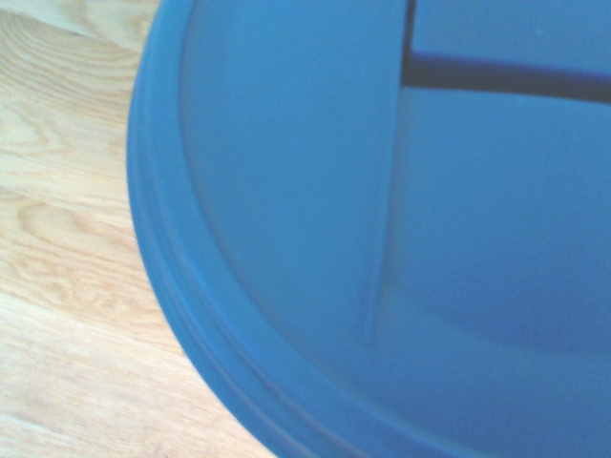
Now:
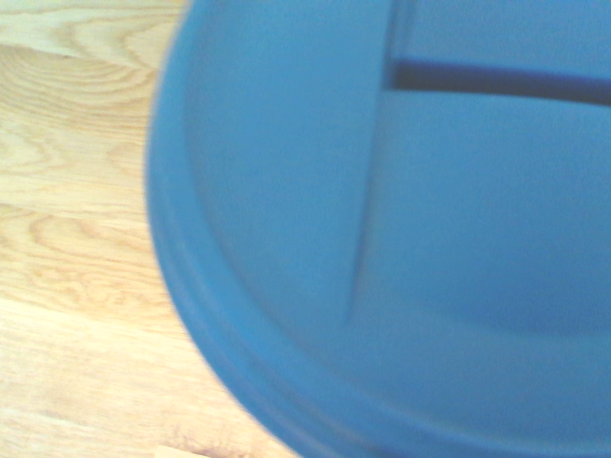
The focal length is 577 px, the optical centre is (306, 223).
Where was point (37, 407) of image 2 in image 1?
[10, 409]
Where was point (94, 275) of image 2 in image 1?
[85, 272]
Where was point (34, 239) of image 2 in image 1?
[23, 226]
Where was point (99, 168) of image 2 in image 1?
[100, 158]
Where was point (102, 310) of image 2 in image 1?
[89, 311]
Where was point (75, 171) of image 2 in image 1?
[74, 158]
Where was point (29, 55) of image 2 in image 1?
[34, 27]
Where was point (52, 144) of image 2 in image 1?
[51, 126]
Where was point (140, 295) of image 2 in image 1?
[132, 299]
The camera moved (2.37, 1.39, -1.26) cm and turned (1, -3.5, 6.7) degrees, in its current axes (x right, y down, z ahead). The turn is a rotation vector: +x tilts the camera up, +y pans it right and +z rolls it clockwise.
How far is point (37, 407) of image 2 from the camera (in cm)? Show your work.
Match in image 1: (10, 409)
Lens distortion: small
Without the rotation = (10, 409) rotated by (-1, 3.5, -6.7) degrees = (75, 445)
Disparity in x = 75 − 37 = 38 px
Pixels from centre = 75 − 306 = -231 px
Depth = (focal length × move right − pixels from centre × move ahead) / disparity = (577 × 2.37 − (-231) × (-1.26)) / 38 = (1367.49 − 291.06) / 38 = 1076.43 / 38 = 28.3 cm
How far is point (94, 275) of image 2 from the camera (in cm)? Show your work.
Match in image 1: (85, 272)
Lens distortion: small
Without the rotation = (85, 272) rotated by (-1, 3.5, -6.7) degrees = (132, 304)
Disparity in x = 132 − 94 = 38 px
Pixels from centre = 132 − 306 = -174 px
Depth = (focal length × move right − pixels from centre × move ahead) / disparity = (577 × 2.37 − (-174) × (-1.26)) / 38 = (1367.49 − 219.24) / 38 = 1148.25 / 38 = 30.2 cm
